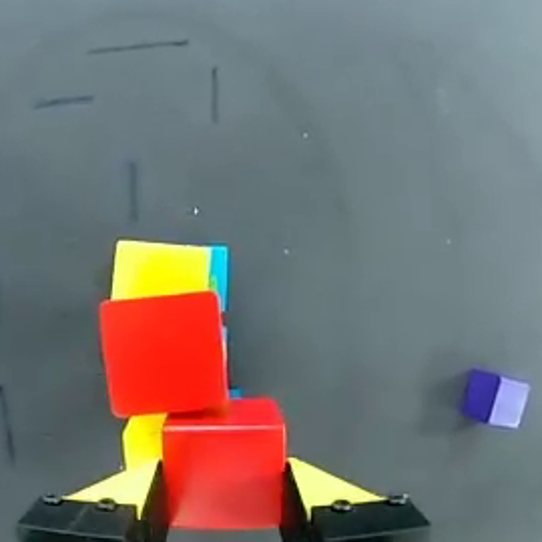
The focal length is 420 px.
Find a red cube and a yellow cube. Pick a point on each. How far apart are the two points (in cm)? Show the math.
Red cube: pixel (159, 344), depth ≈ 10.2 cm
Yellow cube: pixel (151, 269), depth ≈ 13.2 cm
Difference in the image plane ≈ 2.2 cm
Depth difference = 13.2 - 10.2 = 3.0 cm
Distance = √(difference in the image plane² + depth difference²) = √(2.2² + 3.0²) = 3.7 cm
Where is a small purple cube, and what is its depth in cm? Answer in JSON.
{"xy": [494, 400], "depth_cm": 20.7}
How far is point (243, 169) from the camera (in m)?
0.221
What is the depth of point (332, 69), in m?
0.223
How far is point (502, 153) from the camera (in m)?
0.234
